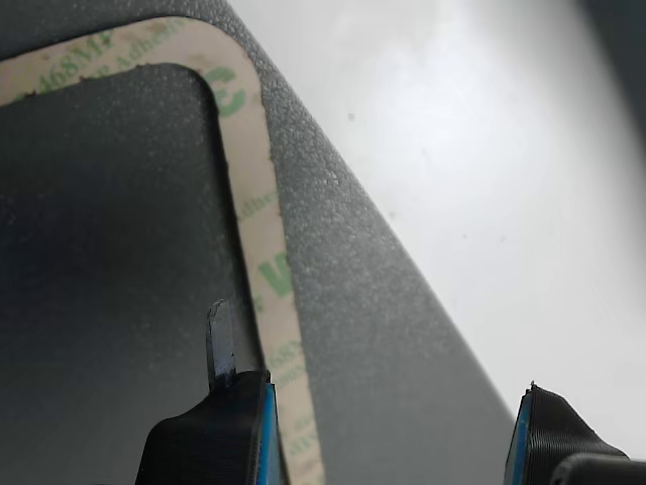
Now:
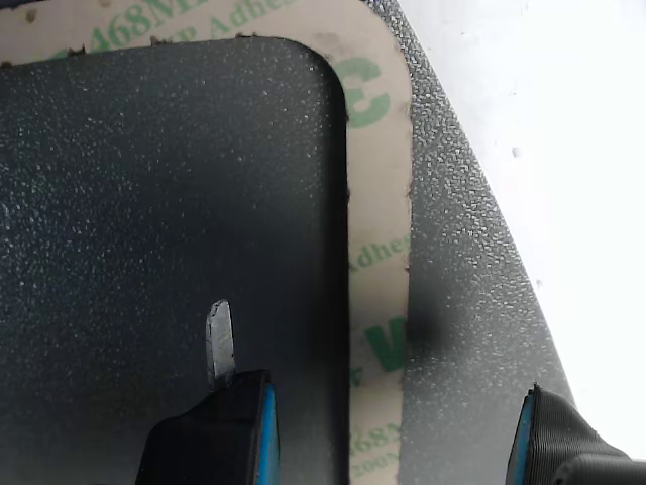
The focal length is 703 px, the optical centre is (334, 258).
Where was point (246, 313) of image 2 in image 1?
[171, 267]
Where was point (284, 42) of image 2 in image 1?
[169, 66]
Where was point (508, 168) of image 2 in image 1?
[344, 129]
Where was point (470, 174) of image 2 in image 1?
[316, 137]
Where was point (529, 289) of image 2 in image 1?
[381, 219]
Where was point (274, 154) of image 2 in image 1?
[173, 145]
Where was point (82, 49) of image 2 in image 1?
[33, 91]
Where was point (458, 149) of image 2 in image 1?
[304, 120]
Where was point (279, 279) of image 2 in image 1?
[190, 237]
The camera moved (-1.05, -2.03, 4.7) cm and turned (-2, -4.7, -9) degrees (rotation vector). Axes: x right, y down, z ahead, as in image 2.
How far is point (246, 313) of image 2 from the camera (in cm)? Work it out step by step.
In image 1: (171, 267)
Lens distortion: small
Corrected for the turn = (171, 267) rotated by (2, 4.7, 9) degrees = (233, 222)
Parallax in y = 222 − 313 = -91 px
Pixels from centre = 222 − 258 = -36 px
Depth = (focal length × move down − pixels from centre × move ahead) ÷ parallax = (703 × (-2.03) − (-36) × 4.7) ÷ (-91) = (-1427.09 − (-169.2)) ÷ (-91) = -1257.89 ÷ (-91) = 13.8 cm
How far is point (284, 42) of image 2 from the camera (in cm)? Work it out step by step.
In image 1: (169, 66)
Lens distortion: too large to triangulate
Depth by eye ≈ 11.2 cm
